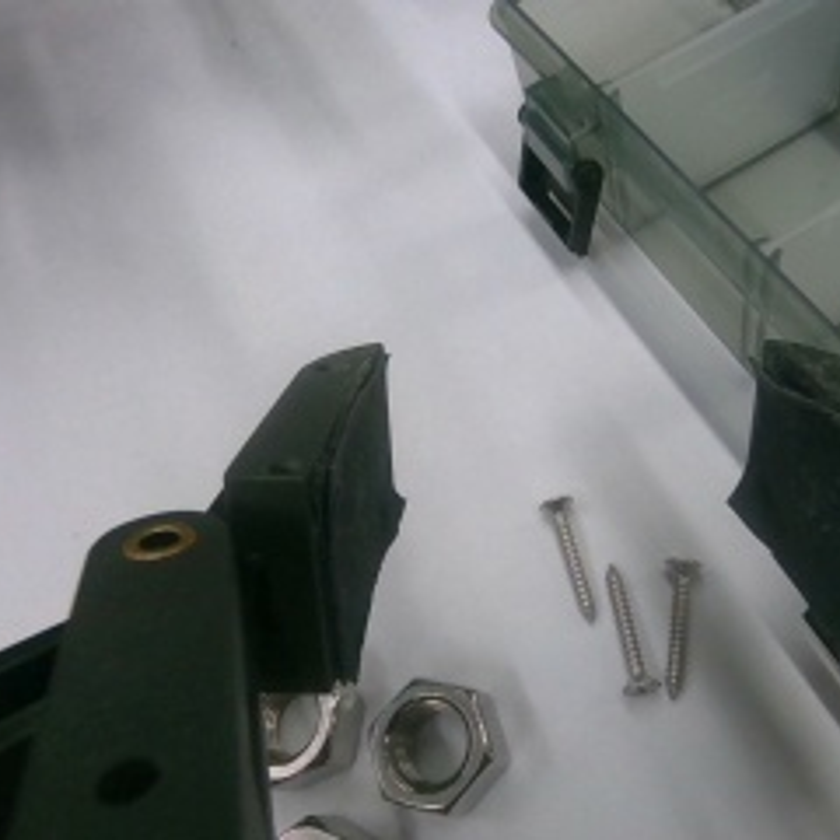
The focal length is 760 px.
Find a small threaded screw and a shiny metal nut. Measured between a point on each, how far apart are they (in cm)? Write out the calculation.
Small threaded screw: at (645, 684), depth ≈ 13.1 cm
Shiny metal nut: at (449, 796), depth ≈ 12.1 cm
Offset across the image ≈ 3.6 cm
Depth offset = 13.1 − 12.1 = 1.0 cm
Distance = √(offset across the image² + depth offset²) = √(3.6² + 1.0²) = 3.7 cm
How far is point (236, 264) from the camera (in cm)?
20.4
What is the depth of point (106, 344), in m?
0.20
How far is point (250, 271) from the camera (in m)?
0.20
